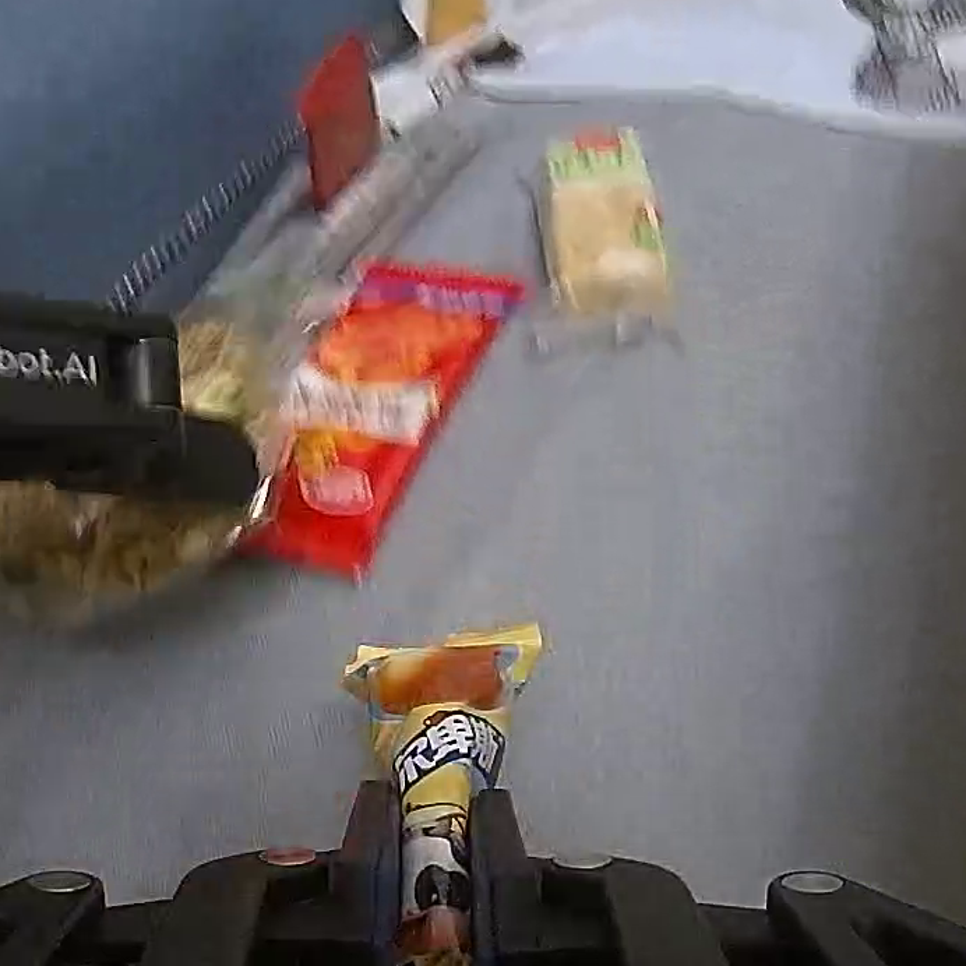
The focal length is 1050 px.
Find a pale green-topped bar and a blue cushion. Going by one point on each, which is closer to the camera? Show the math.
Pale green-topped bar: at (602, 225), depth ≈ 33.8 cm
Blue cushion: at (57, 78), depth ≈ 30.4 cm
Depths: 30.4 < 33.8
Closer: blue cushion
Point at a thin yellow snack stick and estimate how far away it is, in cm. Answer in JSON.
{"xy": [441, 734], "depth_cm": 14.2}
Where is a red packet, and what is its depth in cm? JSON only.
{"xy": [379, 399], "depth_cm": 32.2}
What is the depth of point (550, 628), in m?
0.26
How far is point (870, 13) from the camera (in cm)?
46.9
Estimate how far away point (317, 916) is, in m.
0.10
